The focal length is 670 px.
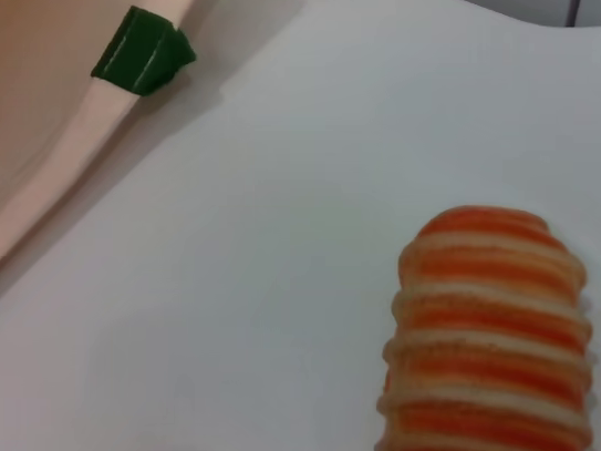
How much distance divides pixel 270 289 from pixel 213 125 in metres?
0.097

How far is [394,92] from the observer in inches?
12.33

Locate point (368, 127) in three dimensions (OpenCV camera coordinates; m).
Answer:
(0.031, -0.044, 0.304)

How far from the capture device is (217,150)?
0.314 m

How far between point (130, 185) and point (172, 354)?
0.296 feet

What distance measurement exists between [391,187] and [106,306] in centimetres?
12.8

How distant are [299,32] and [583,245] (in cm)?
17.7

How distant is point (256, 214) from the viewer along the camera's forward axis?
0.289m

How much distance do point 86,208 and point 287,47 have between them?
0.420ft

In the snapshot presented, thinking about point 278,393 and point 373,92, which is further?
point 373,92

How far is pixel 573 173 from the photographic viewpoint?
0.271 meters

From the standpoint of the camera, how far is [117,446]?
0.797 ft

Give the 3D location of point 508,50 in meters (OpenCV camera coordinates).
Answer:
(0.096, -0.081, 0.315)

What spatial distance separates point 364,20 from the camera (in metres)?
0.343

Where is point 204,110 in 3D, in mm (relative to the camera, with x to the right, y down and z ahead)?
(-47, -56, 329)

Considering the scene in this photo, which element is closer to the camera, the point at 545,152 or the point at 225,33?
the point at 545,152

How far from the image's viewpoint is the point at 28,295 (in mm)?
287

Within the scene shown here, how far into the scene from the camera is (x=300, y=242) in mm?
277

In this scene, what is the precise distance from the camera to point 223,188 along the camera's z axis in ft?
0.984

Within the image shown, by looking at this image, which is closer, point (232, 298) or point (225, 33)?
point (232, 298)
